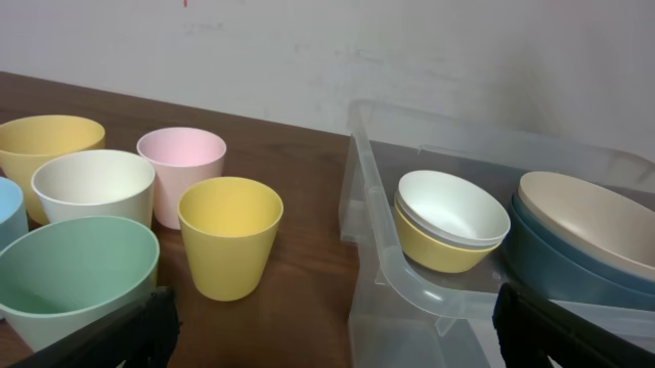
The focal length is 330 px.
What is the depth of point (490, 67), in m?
0.56
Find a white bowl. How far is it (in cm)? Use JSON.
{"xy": [453, 210], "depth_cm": 39.8}
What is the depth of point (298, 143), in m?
0.55
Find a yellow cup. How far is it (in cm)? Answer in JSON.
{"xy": [230, 209], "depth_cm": 29.2}
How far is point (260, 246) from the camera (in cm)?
25.0
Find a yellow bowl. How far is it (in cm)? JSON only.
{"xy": [442, 257], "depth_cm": 32.6}
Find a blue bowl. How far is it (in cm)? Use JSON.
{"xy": [549, 272], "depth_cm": 31.6}
